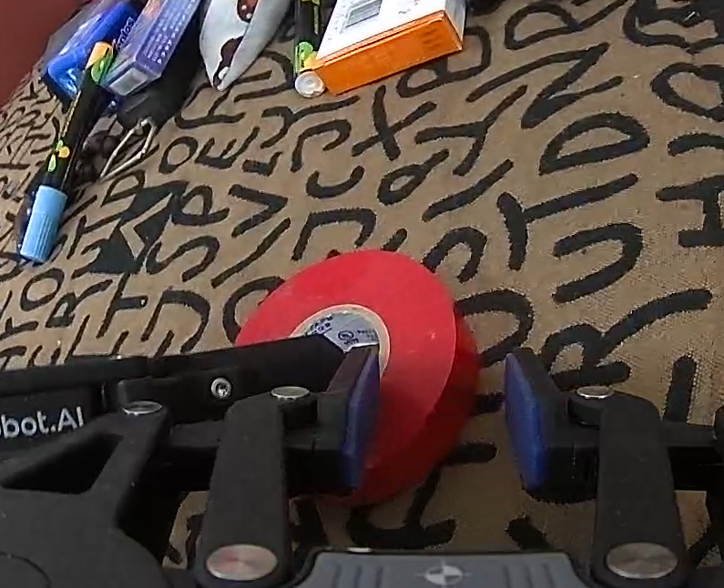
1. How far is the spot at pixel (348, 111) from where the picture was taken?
28.9 cm
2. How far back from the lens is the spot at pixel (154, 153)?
36.2 cm
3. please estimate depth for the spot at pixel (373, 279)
19.0 cm
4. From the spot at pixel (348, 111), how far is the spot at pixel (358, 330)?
14.3 cm
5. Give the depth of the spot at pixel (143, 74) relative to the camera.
35.1 cm
